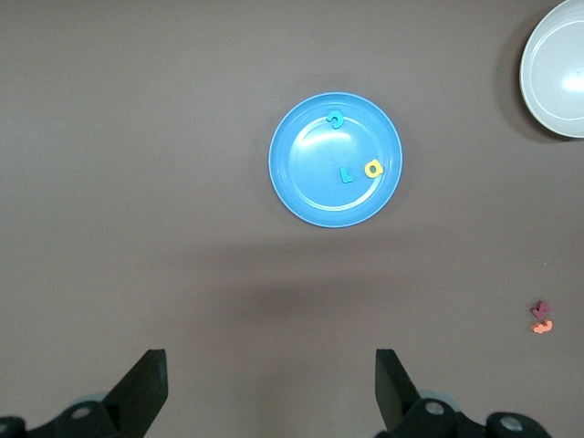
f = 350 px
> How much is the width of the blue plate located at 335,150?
20 centimetres
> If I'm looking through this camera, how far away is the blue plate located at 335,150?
54 centimetres
